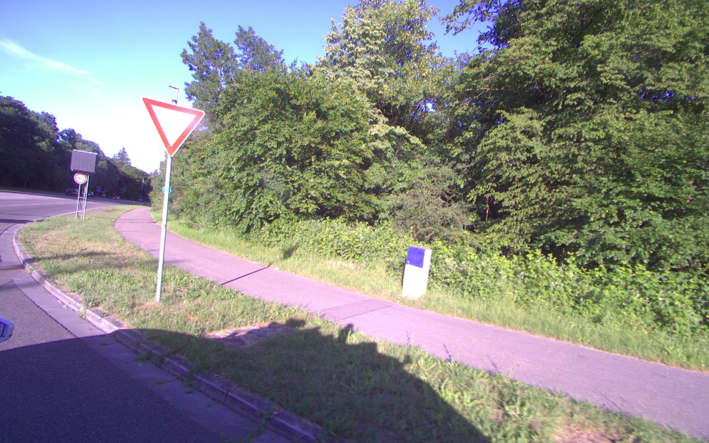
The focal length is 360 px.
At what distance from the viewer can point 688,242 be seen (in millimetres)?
7480

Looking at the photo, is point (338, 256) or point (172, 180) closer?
point (338, 256)

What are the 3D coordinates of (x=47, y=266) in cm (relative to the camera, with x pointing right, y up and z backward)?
(-572, -62, -675)

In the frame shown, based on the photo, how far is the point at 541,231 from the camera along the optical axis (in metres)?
11.4

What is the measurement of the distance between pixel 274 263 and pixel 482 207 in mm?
11960

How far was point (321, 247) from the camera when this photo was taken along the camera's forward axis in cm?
1205

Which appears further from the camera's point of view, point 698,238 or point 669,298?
point 698,238

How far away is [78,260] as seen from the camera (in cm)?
814

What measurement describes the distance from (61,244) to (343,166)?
31.8 ft

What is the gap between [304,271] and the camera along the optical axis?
9.82m

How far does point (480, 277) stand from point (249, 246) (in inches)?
354

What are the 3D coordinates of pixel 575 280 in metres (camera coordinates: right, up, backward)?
(4.74, -1.02, -7.85)

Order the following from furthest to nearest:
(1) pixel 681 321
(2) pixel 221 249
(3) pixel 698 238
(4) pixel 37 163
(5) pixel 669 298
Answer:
(4) pixel 37 163 > (2) pixel 221 249 > (3) pixel 698 238 > (5) pixel 669 298 > (1) pixel 681 321

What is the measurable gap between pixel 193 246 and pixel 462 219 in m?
9.99

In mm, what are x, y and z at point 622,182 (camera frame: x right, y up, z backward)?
(7120, 1266, -9735)

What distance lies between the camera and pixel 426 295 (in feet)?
27.0

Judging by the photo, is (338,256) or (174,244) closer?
(338,256)

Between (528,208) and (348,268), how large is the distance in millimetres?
6743

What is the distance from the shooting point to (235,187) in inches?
658

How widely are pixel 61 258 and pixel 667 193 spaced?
14.0 meters

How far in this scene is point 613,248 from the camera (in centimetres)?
944

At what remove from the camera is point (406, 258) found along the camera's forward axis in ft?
32.9

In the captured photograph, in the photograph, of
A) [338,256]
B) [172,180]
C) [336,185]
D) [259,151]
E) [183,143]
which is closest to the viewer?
[183,143]
